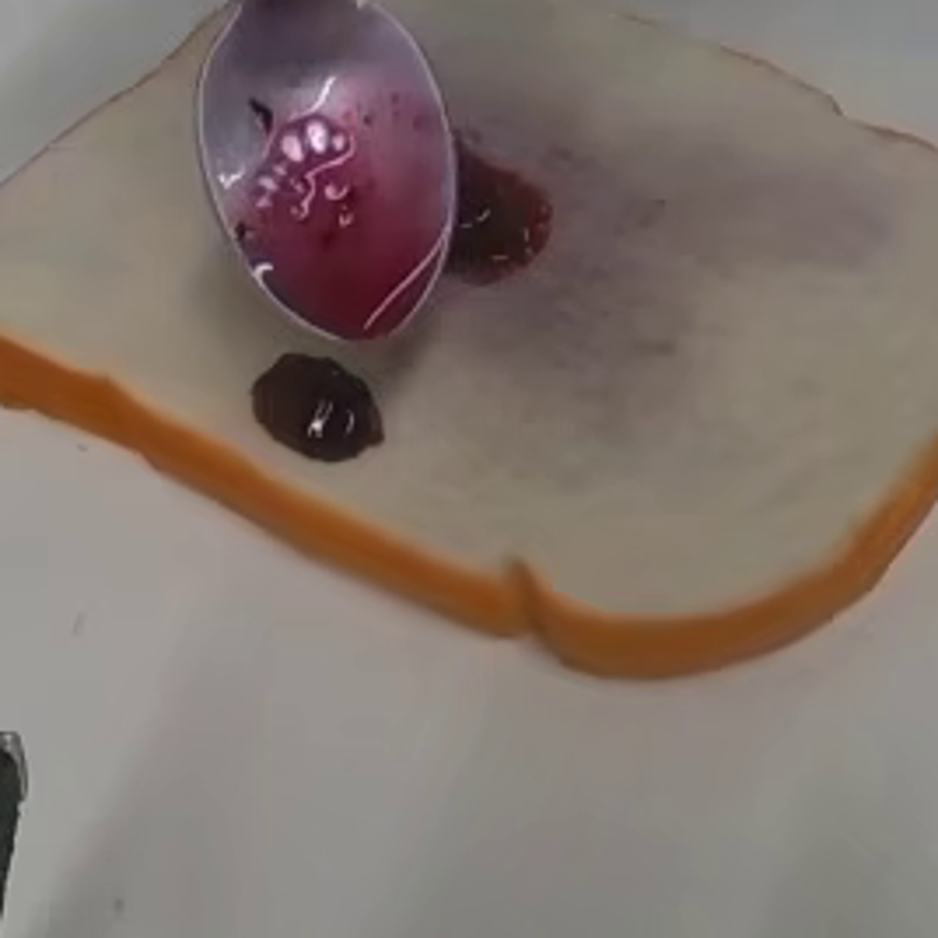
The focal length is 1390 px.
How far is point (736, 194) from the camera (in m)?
0.201
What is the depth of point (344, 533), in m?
0.174
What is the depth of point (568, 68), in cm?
21.9
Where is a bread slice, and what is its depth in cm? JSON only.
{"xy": [670, 439], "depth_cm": 17.7}
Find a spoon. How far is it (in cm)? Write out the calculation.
Pixel: (327, 141)
Edge pixels: (201, 75), (432, 75)
Span in pixels = 432 - 201 = 231 px
Physical span ~ 2.7 cm
Distance = focal length * physical span / span in pixels = 1390 * 2.7 / 231 = 16.2 cm
